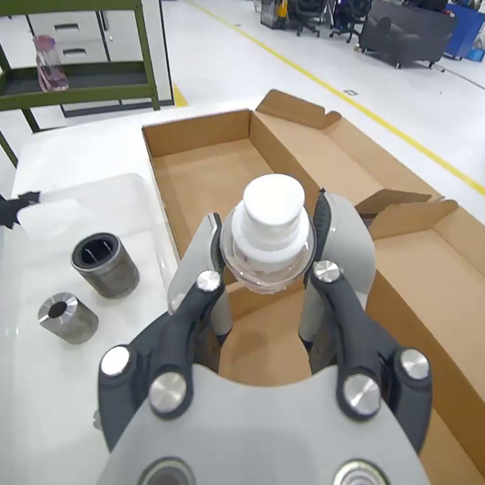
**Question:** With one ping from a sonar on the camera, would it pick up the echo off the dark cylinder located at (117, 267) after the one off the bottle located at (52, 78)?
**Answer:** no

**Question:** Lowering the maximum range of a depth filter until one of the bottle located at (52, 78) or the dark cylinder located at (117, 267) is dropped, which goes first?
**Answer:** the bottle

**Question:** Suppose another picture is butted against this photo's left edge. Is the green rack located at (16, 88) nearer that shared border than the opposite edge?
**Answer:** yes

